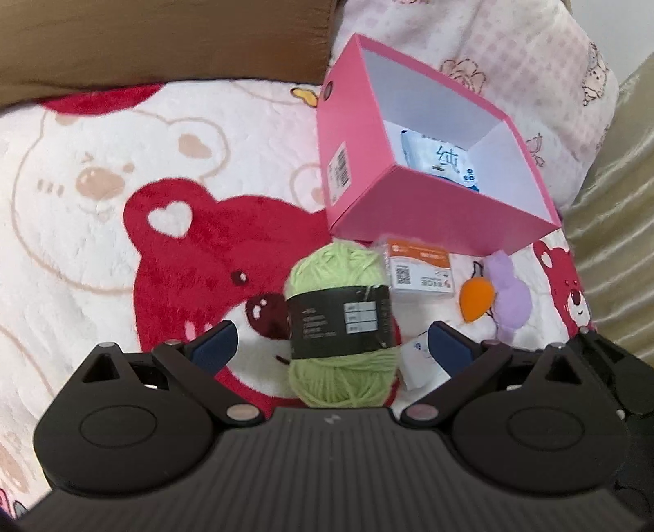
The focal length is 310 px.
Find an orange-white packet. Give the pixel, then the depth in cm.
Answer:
[421,270], 28.1 cm

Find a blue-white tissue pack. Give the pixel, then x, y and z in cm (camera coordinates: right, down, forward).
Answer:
[442,164], at (15.0, -11.7, 37.7)

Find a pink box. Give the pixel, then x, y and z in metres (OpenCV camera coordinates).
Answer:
(356, 164), at (0.021, -0.070, 0.238)

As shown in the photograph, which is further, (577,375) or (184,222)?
(184,222)

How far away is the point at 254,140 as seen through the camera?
0.290m

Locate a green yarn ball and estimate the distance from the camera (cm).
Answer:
[341, 327], 18.1 cm

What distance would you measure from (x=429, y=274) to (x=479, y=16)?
0.374 metres

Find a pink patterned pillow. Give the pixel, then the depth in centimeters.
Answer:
[511, 61], 34.5 centimeters

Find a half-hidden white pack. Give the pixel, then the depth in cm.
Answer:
(415, 360), 24.8 cm

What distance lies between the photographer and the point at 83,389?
53 mm

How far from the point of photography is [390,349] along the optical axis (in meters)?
0.189

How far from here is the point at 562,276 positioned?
1.497ft

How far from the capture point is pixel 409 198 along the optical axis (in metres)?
0.229

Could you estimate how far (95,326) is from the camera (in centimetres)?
16.5

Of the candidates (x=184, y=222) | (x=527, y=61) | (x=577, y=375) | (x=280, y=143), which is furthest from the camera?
(x=527, y=61)

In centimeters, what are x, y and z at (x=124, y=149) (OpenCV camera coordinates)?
(-19.1, -9.5, 22.7)

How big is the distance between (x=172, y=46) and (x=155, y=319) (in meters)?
0.271

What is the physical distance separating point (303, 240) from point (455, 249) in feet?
0.594

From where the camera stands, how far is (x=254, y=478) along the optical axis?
0.135 feet

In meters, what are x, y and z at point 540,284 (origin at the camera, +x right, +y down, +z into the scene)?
(0.347, 0.053, 0.414)

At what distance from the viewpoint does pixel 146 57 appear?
0.230 metres

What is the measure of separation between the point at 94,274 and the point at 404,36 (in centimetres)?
43.2

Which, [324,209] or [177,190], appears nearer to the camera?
[177,190]
